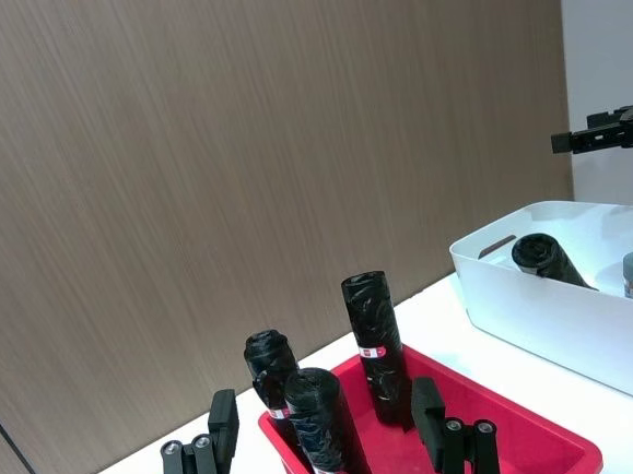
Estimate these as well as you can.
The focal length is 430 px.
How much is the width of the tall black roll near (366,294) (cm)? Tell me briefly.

The tall black roll near (366,294) is approximately 4.5 centimeters in width.

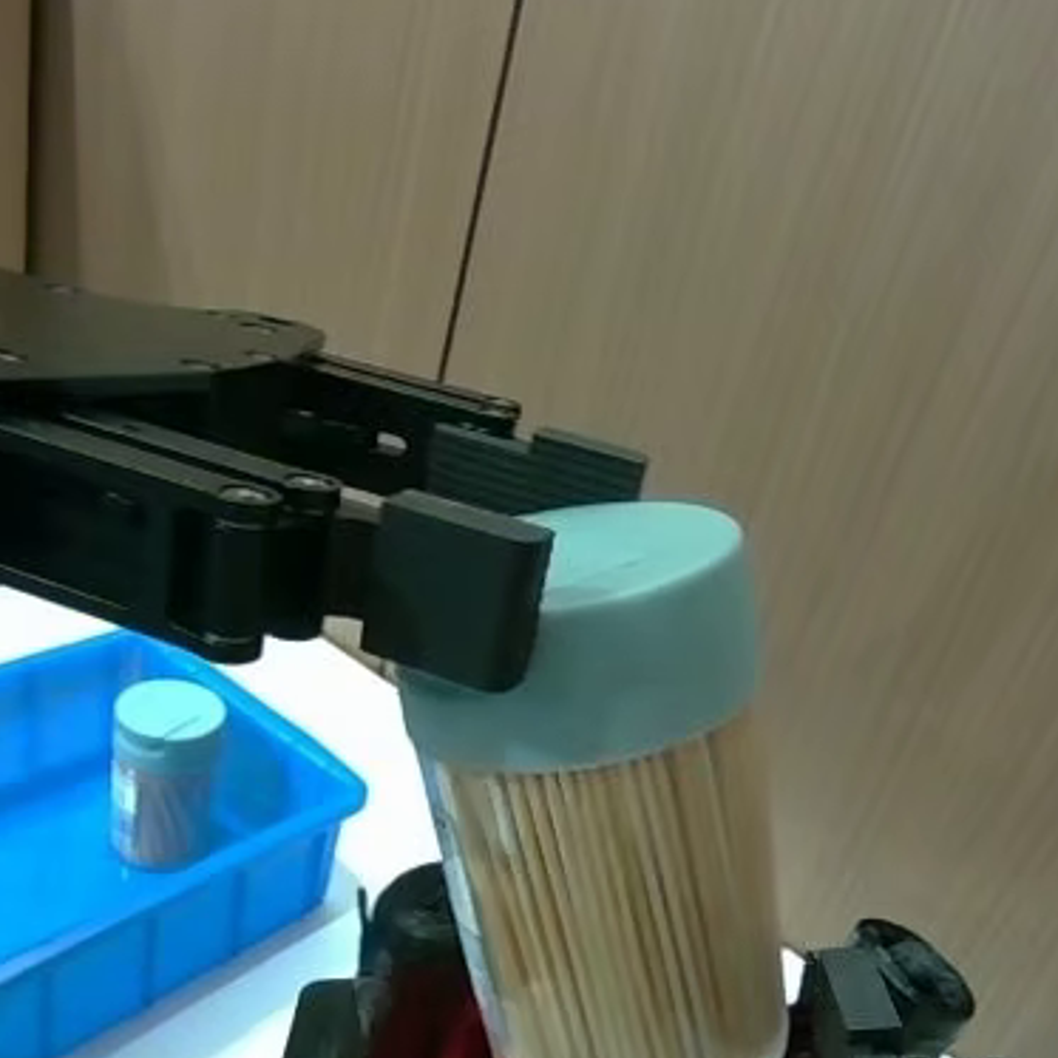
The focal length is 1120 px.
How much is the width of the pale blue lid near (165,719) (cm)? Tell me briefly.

The pale blue lid near (165,719) is approximately 4.6 centimeters in width.

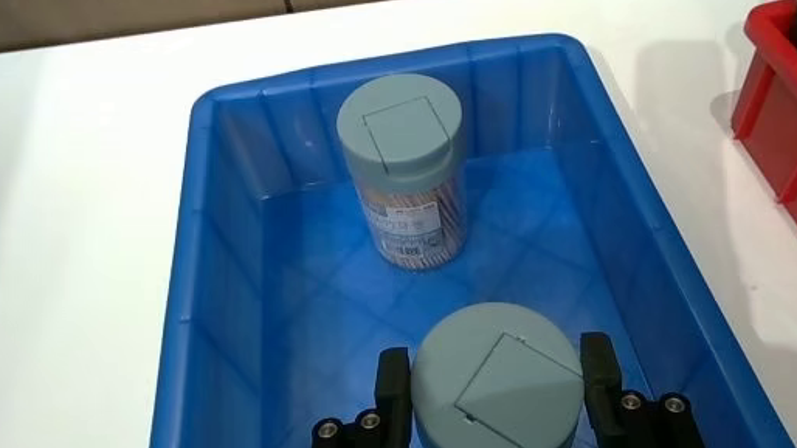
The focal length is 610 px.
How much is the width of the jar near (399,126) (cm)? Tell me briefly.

The jar near (399,126) is approximately 4.1 centimeters in width.

